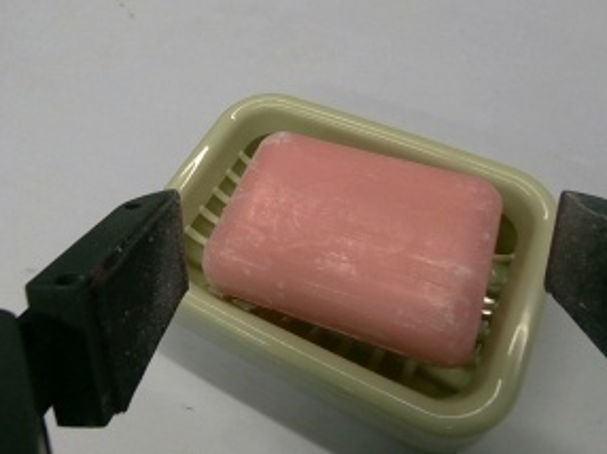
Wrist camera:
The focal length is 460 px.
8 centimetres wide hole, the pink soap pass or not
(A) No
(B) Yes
(B) Yes
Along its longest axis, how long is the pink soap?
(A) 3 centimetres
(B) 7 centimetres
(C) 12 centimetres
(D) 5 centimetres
(B) 7 centimetres
